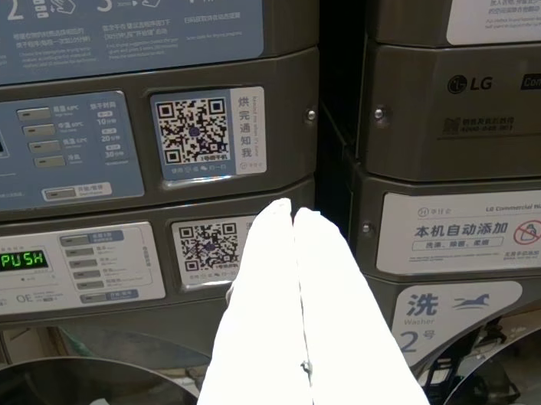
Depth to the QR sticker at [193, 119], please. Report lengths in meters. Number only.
0.451
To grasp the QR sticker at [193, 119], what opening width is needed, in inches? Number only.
2.4
